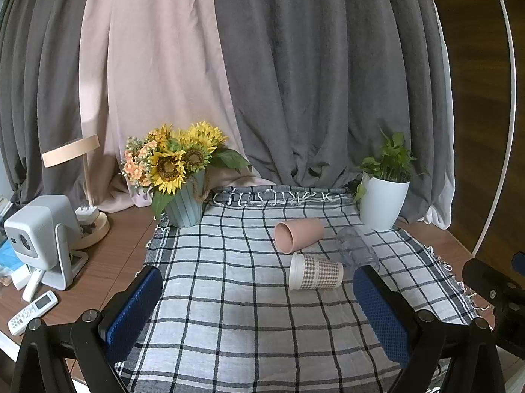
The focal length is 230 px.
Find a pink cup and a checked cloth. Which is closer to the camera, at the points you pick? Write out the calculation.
Pink cup: at (299, 233), depth ≈ 49.3 cm
Checked cloth: at (245, 323), depth ≈ 34.7 cm
Comparison: 34.7 < 49.3
Closer to the camera: checked cloth
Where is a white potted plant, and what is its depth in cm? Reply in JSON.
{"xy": [384, 201], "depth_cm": 54.0}
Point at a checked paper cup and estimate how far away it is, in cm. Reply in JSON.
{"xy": [315, 271], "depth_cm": 38.7}
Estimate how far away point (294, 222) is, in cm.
50.9
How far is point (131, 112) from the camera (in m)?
0.56
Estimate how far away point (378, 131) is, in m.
0.60
